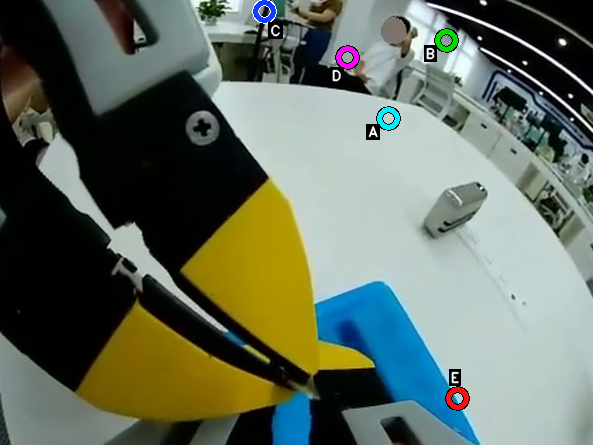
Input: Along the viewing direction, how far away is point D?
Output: That's 9.2 feet.
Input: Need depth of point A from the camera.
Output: That's 2.0 feet.
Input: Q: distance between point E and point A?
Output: 2.1 feet
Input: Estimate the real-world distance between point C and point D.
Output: That's roughly 6.6 feet.
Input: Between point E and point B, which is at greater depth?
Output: point B
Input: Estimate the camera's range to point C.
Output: 4.0 feet from the camera.
